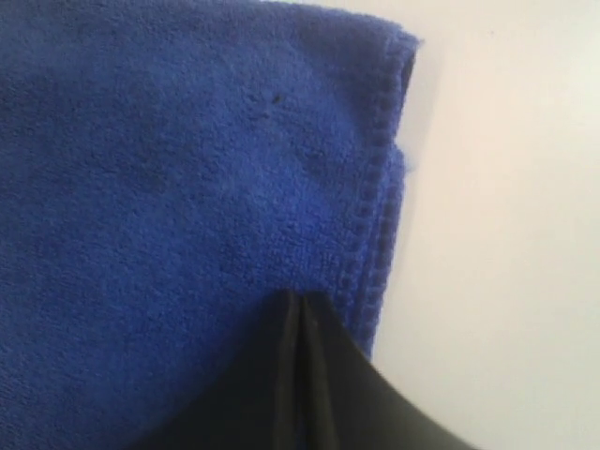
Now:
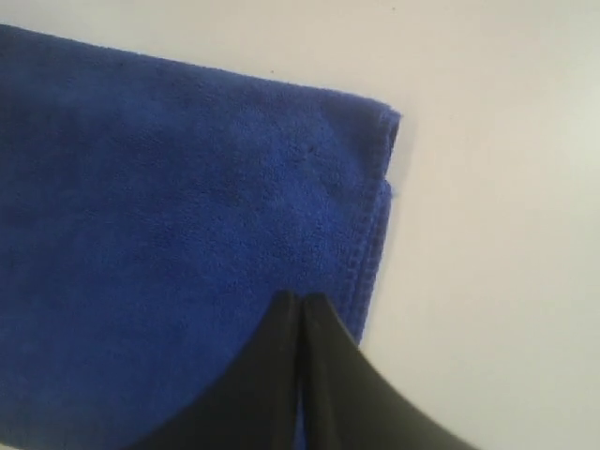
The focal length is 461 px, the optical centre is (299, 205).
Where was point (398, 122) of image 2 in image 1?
[415, 51]
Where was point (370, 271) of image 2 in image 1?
[374, 291]
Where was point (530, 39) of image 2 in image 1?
out of view
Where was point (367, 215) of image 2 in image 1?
[368, 203]
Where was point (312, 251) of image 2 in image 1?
[282, 263]
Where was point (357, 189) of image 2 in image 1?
[351, 163]
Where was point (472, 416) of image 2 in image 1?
out of view
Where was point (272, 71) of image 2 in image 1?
out of view
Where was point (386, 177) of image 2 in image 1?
[396, 140]
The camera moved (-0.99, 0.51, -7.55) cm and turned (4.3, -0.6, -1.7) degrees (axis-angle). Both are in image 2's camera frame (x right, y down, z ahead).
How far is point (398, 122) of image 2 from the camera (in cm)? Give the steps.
Same point in image 1: (415, 51)
Lens distortion: small
With the camera's turn undone = (415, 51) rotated by (-4.3, 0.6, 1.7) degrees = (422, 92)
Disparity in y = 92 - 122 = -30 px
Pixels from centre = 92 - 205 = -113 px
Depth = (focal length × move down - pixels from centre × move ahead) / disparity = (461 × 0.51 - (-113) × (-7.55)) / (-30) = (235.11 - 853.15) / (-30) = -618.04 / (-30) = 20.6 cm
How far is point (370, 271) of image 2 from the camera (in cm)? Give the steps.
Same point in image 1: (374, 291)
Lens distortion: small
With the camera's turn undone = (374, 291) rotated by (-4.3, 0.6, 1.7) degrees = (377, 330)
Disparity in y = 330 - 271 = 59 px
Pixels from centre = 330 - 205 = 125 px
Depth = (focal length × move down - pixels from centre × move ahead) / disparity = (461 × 0.51 - 125 × (-7.55)) / 59 = (235.11 - (-943.75)) / 59 = 1178.86 / 59 = 20.0 cm
